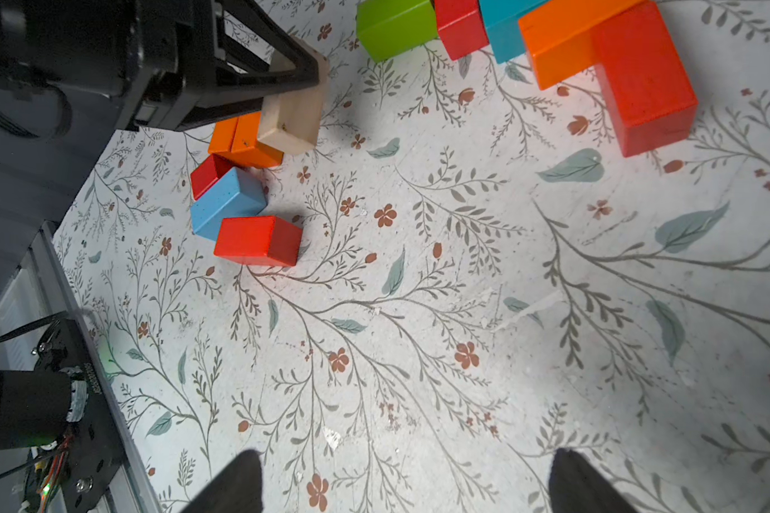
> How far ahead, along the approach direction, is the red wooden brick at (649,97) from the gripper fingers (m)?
0.124m.
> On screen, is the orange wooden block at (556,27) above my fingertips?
Yes.
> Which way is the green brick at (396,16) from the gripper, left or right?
Left.
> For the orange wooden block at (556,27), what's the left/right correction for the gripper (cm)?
7.7cm to the right.
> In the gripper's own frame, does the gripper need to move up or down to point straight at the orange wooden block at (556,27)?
Up.
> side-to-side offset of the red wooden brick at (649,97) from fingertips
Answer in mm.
108mm to the right.
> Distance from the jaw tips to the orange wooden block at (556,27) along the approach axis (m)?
0.173m.
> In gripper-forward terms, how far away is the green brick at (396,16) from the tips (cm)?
24.5cm.
